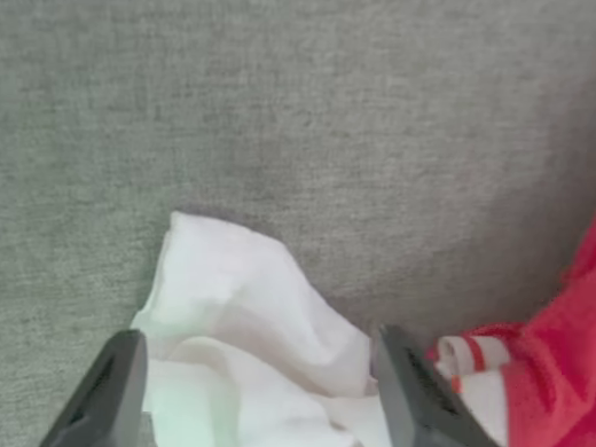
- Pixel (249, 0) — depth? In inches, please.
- 5.0 in from the camera.
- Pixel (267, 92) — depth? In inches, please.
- 5.2 in from the camera.
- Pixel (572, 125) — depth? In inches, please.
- 6.0 in from the camera.
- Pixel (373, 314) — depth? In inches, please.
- 6.2 in from the camera.
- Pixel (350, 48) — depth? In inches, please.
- 5.3 in from the camera.
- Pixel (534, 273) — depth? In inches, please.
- 6.5 in from the camera.
